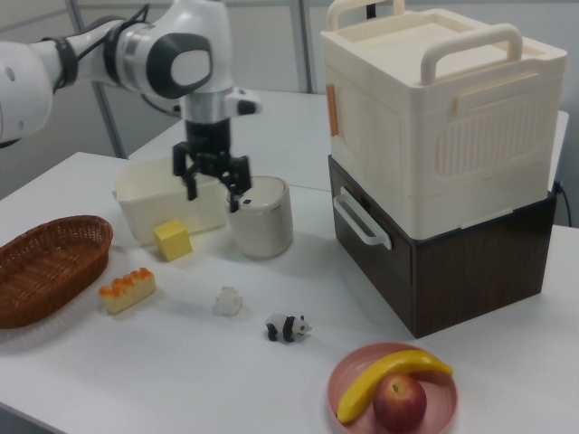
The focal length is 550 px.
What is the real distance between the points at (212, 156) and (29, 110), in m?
0.361
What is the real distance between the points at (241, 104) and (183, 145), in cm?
14.8
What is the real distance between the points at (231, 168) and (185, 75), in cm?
21.7
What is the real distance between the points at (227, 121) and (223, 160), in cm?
6.5
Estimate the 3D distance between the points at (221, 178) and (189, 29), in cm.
25.2
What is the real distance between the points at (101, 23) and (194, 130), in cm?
20.4
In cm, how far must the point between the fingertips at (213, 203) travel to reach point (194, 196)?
4.4
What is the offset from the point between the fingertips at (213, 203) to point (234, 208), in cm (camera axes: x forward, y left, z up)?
-3.0, -4.0, -0.9
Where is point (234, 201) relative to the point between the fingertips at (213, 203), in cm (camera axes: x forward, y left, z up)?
-3.8, -4.1, 0.4
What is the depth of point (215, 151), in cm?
89.6
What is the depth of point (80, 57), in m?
0.764
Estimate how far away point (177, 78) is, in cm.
75.6
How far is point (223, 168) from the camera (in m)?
0.921
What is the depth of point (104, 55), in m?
0.777
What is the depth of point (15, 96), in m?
0.574
